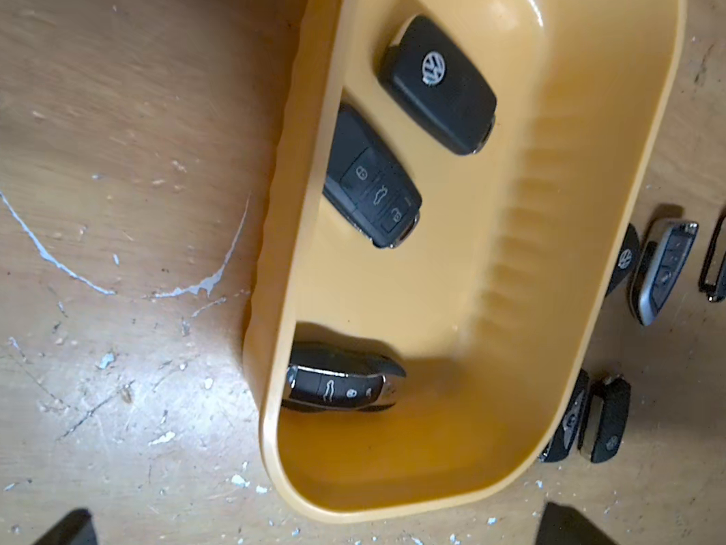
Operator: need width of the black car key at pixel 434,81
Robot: about 3.9 centimetres
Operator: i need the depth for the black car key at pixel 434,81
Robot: about 21.2 centimetres
